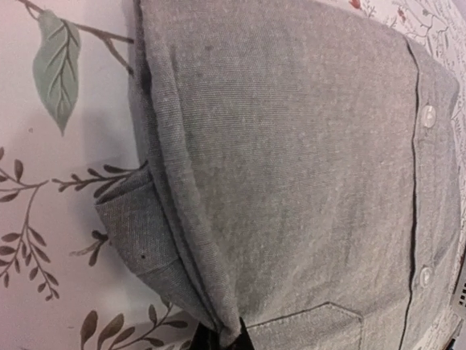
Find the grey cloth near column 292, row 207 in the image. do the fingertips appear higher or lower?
lower
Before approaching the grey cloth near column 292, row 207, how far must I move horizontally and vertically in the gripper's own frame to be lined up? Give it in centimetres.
2.8cm right and 3.5cm up
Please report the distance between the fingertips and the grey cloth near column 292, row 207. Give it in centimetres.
~5.4cm
